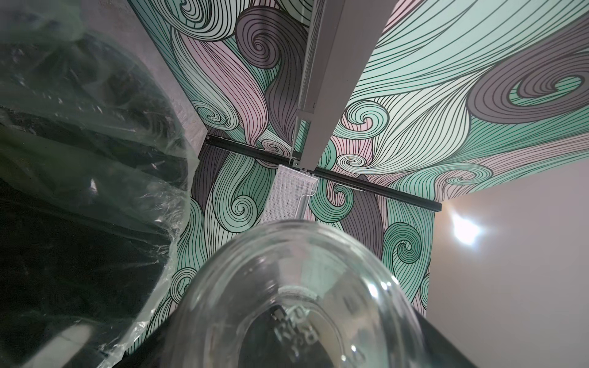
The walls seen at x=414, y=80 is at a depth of 0.37 m.
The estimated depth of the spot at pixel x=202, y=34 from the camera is 0.40 m.
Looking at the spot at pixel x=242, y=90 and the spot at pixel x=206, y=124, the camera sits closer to the spot at pixel x=242, y=90.
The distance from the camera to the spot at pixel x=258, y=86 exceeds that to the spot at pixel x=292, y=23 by 0.16 m.
